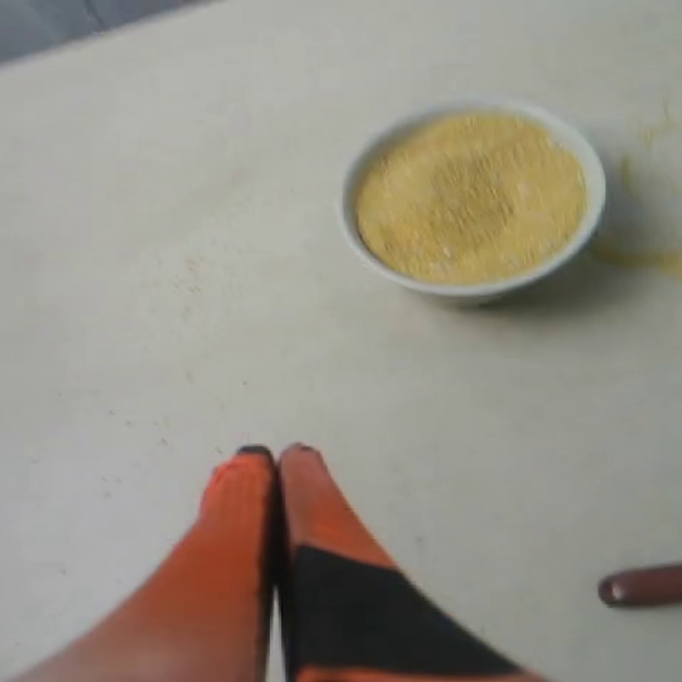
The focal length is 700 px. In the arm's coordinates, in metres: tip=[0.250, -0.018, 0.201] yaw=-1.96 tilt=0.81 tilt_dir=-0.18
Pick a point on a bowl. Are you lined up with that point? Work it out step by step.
Bowl: pixel (465, 294)
Spot straight below the gripper: (382, 581)
Gap right in the picture ≈ 0.048 m
Gap up in the picture ≈ 0.119 m
Picture right, in the arm's axes = (cos(yaw), sin(yaw)) = (cos(-1.96), sin(-1.96)) = (-0.379, -0.925)
Picture up, in the arm's axes = (-sin(yaw), cos(yaw)) = (0.925, -0.379)
Move = gap right · picture right + gap up · picture up = 0.048 · (-0.379, -0.925) + 0.119 · (0.925, -0.379) = (0.092, -0.090) m
Goal = tip + move = (0.250, -0.018) + (0.092, -0.090) = (0.342, -0.108) m
Distance to move = √(0.092² + (-0.090)²) = 0.129 m
Lined up (within 0.02 m)? 0.129 ≥ 0.02, so no
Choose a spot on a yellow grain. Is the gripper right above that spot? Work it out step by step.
Yellow grain: pixel (478, 198)
Spot straight below the gripper: (382, 581)
Gap right in the picture ≈ 0.061 m
Gap up in the picture ≈ 0.176 m
Picture right, in the arm's axes = (cos(yaw), sin(yaw)) = (cos(-1.96), sin(-1.96)) = (-0.379, -0.925)
Picture up, in the arm's axes = (-sin(yaw), cos(yaw)) = (0.925, -0.379)
Move = gap right · picture right + gap up · picture up = 0.061 · (-0.379, -0.925) + 0.176 · (0.925, -0.379) = (0.140, -0.123) m
Goal = tip + move = (0.250, -0.018) + (0.140, -0.123) = (0.390, -0.141) m
Distance to move = √(0.140² + (-0.123)²) = 0.186 m
Lined up (within 0.02 m)? 0.186 ≥ 0.02, so no
